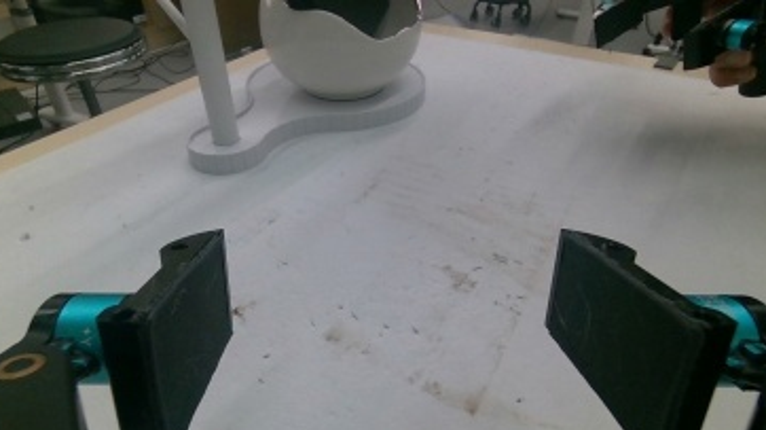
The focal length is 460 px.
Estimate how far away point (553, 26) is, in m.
2.800
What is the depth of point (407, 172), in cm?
33.1
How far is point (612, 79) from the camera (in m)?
0.467
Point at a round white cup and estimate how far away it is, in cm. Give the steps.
Pixel: (341, 41)
Endpoints: (267, 49), (413, 49)
Size in pixels = 413 − 267 = 146 px
Actual size ≈ 11.8 cm
Distance = focal length × actual size ÷ size in pixels = 460 × 11.8 ÷ 146 = 37.2 cm
